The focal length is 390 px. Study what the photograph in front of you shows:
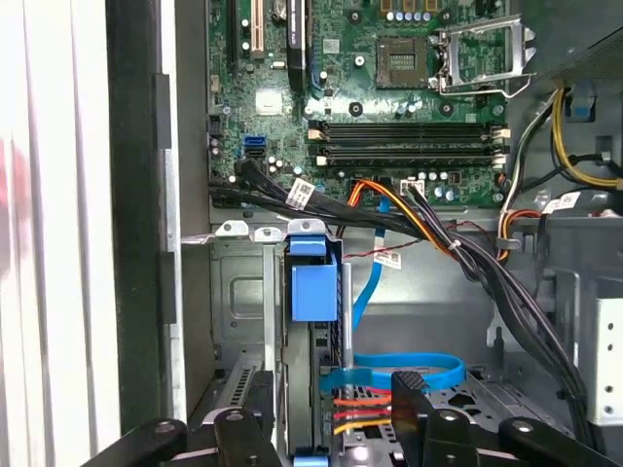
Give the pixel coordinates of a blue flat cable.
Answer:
[409, 360]

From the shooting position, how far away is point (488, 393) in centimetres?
29.5

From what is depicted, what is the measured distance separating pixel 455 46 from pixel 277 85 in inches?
5.82

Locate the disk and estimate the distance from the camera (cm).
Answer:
(313, 286), 18.1 cm

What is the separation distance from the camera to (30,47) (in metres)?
0.33

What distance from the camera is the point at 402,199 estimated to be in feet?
0.89

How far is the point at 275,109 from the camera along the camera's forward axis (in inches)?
12.43

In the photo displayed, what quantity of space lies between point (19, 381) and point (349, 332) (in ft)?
1.06

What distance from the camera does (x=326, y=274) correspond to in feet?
0.59

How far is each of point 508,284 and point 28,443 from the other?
0.42m

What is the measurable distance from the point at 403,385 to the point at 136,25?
17.6 centimetres

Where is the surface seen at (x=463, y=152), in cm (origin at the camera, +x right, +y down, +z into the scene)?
(12.5, -6.9, 31.1)

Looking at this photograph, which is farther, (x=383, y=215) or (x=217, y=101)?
(x=217, y=101)

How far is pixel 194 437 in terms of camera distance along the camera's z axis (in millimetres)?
107

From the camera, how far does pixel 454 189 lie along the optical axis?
1.047 ft

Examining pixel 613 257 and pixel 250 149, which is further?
pixel 250 149

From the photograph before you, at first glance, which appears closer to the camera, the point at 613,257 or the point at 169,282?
the point at 169,282

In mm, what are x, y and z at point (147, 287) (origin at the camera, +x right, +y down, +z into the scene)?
(-68, 21, 163)

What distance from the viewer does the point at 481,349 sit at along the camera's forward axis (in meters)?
0.34
